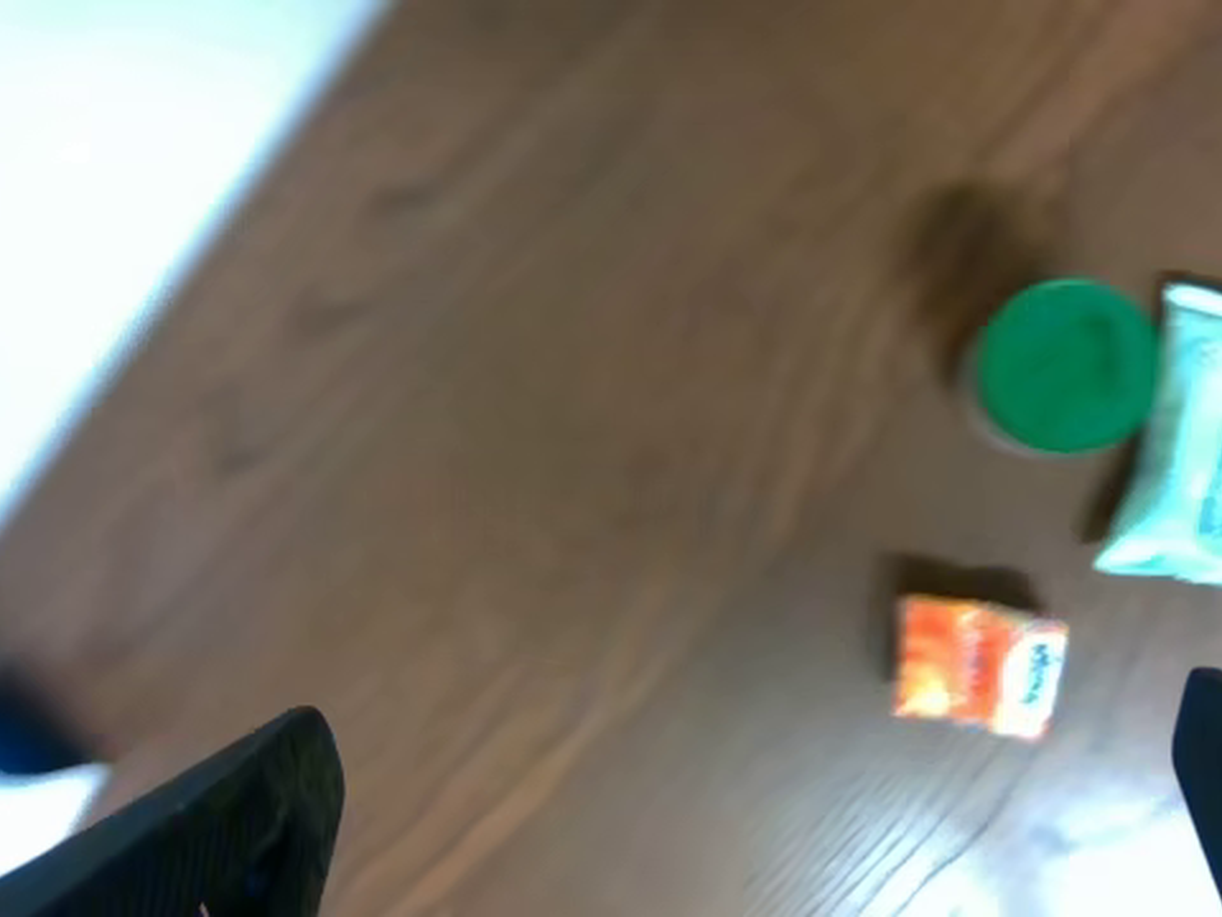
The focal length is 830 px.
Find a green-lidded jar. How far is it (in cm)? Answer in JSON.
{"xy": [1062, 352], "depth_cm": 30.9}
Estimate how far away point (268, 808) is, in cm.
8.0
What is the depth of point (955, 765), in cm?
40.0
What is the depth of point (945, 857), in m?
0.400
